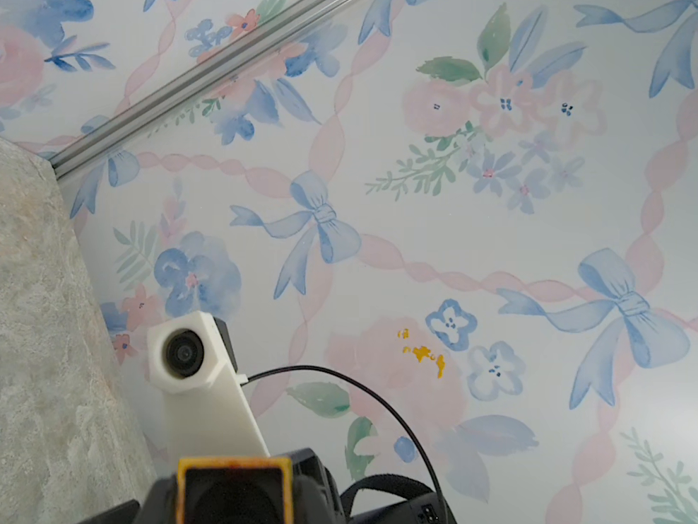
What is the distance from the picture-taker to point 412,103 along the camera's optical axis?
72.6 centimetres

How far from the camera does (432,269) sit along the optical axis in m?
0.701

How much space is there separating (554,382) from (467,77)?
0.398 metres

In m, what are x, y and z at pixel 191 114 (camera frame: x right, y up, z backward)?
(-0.259, 0.228, -0.734)

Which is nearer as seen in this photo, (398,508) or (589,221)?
(398,508)

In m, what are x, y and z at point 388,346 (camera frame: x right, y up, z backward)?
(0.046, -0.106, -0.694)

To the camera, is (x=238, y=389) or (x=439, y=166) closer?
(x=238, y=389)

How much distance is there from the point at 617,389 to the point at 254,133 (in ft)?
1.866

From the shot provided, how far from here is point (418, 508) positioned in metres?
0.269

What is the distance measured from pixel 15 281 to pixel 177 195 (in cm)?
28.6

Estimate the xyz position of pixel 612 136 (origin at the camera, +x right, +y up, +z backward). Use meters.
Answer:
(0.329, 0.158, -0.709)

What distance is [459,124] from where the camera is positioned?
72.0 centimetres

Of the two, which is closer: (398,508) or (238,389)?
(238,389)

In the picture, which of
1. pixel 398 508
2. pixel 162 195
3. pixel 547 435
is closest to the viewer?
pixel 398 508

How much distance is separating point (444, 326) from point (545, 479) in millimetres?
199

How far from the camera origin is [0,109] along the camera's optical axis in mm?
555

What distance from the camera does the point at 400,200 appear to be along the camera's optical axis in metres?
0.713

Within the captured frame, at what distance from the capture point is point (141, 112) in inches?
28.05

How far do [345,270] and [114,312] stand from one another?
1.222 ft

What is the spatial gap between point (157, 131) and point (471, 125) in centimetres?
48.2

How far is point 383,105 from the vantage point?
72.7cm

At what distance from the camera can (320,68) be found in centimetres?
73.5

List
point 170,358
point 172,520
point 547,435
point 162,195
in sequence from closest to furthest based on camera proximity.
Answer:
point 172,520, point 170,358, point 547,435, point 162,195
